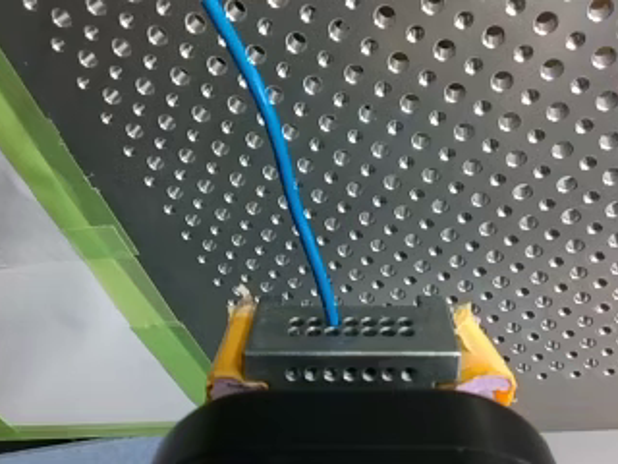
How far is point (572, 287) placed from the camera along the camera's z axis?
31.5cm

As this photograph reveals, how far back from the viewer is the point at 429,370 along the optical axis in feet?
0.346

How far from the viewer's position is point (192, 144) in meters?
0.304

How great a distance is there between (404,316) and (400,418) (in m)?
0.034

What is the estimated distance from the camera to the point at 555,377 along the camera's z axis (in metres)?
0.370

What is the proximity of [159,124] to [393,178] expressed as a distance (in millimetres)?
121

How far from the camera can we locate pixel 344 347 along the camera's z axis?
107 millimetres

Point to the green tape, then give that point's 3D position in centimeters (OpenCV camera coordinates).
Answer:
(53, 194), at (-14.9, -2.2, 35.0)

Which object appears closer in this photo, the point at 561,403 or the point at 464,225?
the point at 464,225

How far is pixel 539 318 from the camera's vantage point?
33.6cm

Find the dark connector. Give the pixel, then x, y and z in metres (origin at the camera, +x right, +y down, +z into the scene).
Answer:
[354,339], at (0.009, 0.020, 0.109)

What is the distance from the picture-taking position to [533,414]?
401 mm

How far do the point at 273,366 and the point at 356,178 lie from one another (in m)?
0.198

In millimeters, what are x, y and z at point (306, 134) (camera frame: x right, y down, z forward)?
(-1, -48, 286)

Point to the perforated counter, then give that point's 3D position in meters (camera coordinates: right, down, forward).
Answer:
[555, 194], at (0.120, -0.018, 0.278)

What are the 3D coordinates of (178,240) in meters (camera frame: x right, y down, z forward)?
(-0.078, 0.005, 0.355)

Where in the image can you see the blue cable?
(280, 165)

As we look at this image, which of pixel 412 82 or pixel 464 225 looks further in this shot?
pixel 464 225

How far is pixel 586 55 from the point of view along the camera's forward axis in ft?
0.762

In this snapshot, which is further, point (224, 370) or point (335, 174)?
point (335, 174)
